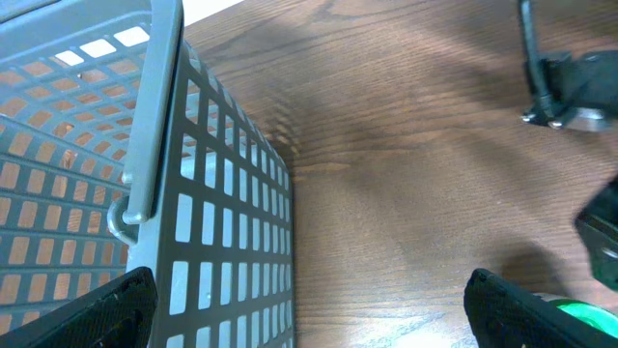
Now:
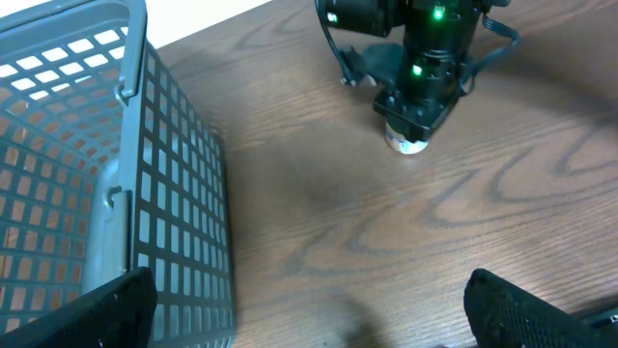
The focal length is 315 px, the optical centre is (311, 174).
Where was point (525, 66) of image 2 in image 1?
out of view
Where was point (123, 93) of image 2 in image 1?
[126, 220]
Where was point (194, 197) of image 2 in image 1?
[253, 297]
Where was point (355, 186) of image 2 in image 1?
[479, 259]
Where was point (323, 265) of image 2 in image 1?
out of view
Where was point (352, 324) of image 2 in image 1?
out of view
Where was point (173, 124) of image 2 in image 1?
[226, 193]
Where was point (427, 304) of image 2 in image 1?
out of view
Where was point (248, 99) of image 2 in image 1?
[329, 97]
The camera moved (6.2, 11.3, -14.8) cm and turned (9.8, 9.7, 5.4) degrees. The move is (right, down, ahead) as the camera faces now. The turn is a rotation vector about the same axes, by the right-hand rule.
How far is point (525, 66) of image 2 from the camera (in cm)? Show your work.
Same point in image 1: out of view, so can't triangulate
Depth by eye ≈ 50.4 cm
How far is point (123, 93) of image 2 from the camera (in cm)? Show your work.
Same point in image 1: (126, 220)
Lens distortion: small
Corrected for the turn = (126, 220) rotated by (-9.8, -9.7, -5.4) degrees = (42, 311)
Disparity in y = 311 - 93 = 218 px
Pixels from centre = 311 - 174 = 137 px
Depth = (focal length · move down - pixels from centre · move ahead) / disparity = (315 · 11.3 - 137 · (-14.8)) / 218 = (3559.5 - (-2027.6)) / 218 = 5587.1 / 218 = 25.6 cm
